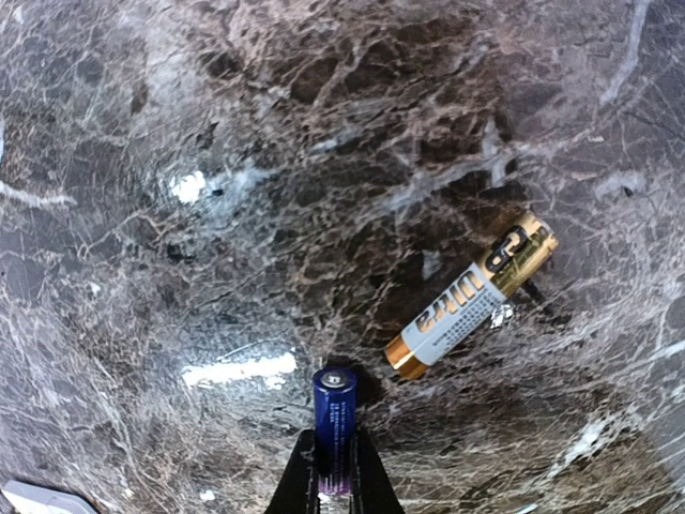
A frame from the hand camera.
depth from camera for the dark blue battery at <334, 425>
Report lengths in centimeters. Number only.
8.1
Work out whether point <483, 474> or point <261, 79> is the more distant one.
point <483, 474>
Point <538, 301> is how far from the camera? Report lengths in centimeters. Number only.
7.4
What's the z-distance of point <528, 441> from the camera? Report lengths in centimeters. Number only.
8.7
